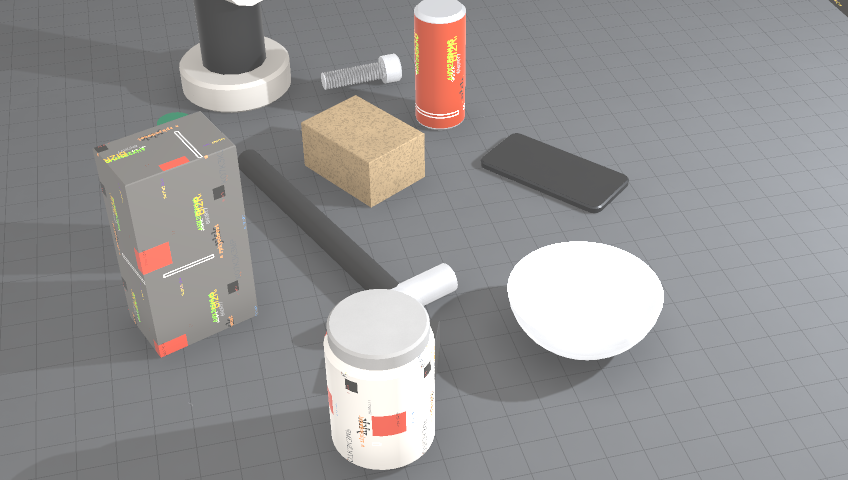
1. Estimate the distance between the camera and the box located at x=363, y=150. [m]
1.13 metres
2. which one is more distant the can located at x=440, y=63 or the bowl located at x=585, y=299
the can
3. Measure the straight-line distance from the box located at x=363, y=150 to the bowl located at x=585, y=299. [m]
0.26 metres
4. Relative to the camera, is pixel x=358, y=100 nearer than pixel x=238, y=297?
no
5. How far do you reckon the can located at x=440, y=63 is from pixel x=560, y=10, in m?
0.32 metres
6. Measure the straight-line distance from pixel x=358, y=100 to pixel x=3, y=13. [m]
0.55 metres
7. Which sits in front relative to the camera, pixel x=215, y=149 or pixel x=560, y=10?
pixel x=215, y=149
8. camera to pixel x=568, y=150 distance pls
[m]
1.22 metres
